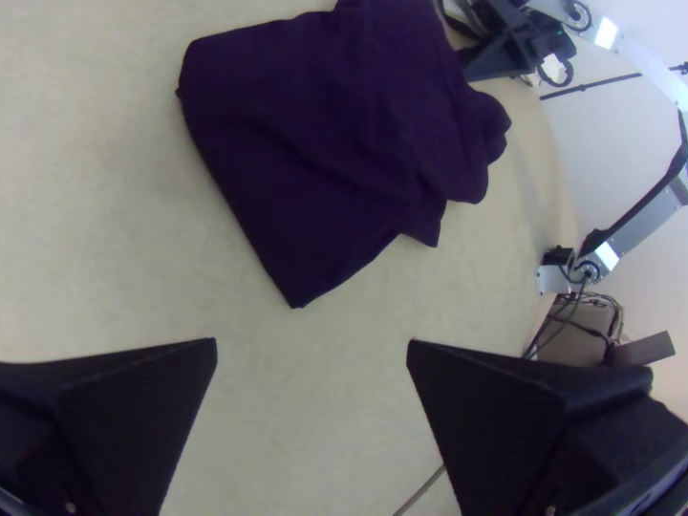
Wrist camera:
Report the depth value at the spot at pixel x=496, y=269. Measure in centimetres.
42.7 cm

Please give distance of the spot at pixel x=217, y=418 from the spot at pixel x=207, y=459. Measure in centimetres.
4.1 cm

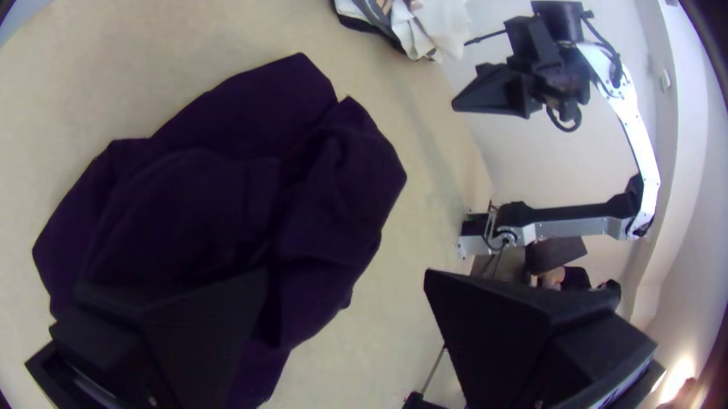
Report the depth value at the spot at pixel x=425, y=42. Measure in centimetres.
35.5 cm

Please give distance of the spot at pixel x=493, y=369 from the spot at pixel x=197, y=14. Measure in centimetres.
32.5 cm

